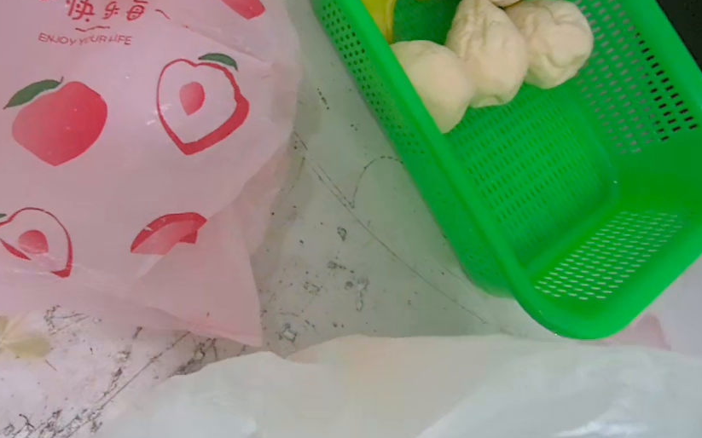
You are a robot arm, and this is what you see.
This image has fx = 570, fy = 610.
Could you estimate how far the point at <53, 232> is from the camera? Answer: Approx. 29.7 cm.
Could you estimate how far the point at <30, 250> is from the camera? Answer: Approx. 29.0 cm.
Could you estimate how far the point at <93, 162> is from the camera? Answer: Approx. 31.7 cm.
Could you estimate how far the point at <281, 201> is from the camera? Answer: Approx. 45.9 cm.
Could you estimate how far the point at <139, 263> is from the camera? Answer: Approx. 32.0 cm.
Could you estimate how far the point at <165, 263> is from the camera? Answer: Approx. 33.5 cm.
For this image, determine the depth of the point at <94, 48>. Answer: Approx. 33.6 cm.
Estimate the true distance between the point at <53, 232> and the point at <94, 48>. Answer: Approx. 11.5 cm.
